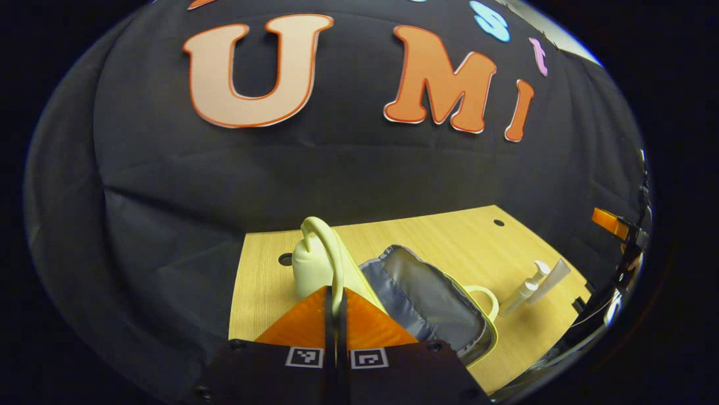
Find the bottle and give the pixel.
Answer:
(527, 288)

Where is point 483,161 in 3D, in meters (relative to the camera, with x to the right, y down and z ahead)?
(0.362, -0.132, 0.523)

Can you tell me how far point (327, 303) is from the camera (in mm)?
108

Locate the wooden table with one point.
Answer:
[454, 233]

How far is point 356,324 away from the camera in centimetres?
8.7

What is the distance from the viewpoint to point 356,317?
3.71 inches

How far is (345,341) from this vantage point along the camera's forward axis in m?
0.073

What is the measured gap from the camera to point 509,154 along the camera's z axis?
20.07 inches

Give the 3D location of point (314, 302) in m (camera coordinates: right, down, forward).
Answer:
(-0.024, 0.066, 0.107)

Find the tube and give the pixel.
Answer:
(555,276)

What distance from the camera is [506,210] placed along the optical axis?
654 millimetres

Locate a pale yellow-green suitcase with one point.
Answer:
(443, 305)

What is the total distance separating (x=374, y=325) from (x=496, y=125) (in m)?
0.607

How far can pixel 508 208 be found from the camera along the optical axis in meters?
0.647

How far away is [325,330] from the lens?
0.080m
